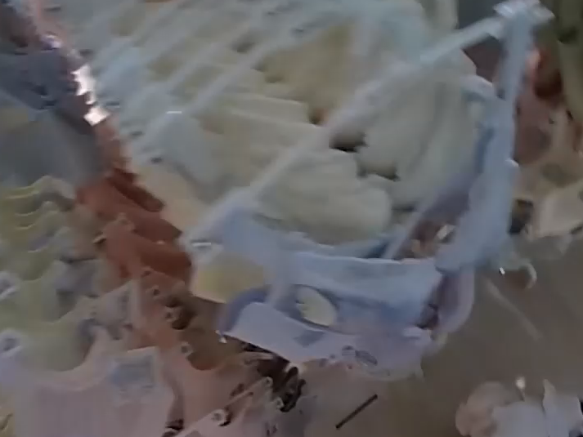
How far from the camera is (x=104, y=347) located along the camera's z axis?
1.295 ft

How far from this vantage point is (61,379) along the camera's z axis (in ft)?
1.090

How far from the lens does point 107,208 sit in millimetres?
844

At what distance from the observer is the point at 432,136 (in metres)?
0.384

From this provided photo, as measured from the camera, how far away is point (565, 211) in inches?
27.70

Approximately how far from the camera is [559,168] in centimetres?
69.5

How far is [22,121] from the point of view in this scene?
1.791ft

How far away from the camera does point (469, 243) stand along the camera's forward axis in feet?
1.235

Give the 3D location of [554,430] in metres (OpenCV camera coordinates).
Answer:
(0.460, 0.358, 0.733)

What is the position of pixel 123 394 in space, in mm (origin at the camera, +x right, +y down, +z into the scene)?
(-149, 147, 403)

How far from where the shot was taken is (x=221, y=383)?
0.714 meters

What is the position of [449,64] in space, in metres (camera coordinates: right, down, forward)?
(0.114, -0.119, 0.353)
